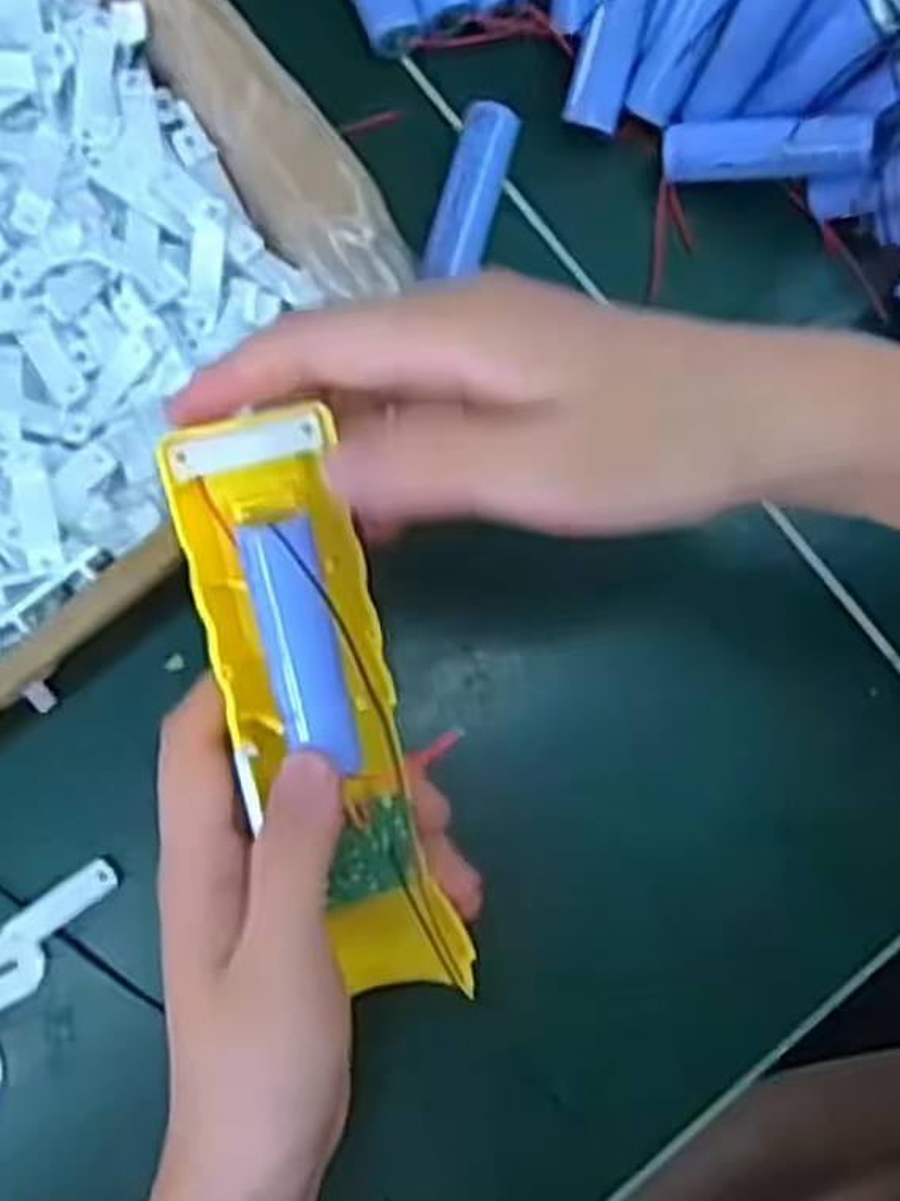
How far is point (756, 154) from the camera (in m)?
0.376
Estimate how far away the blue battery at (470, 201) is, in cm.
38.9
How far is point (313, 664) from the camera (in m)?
0.293
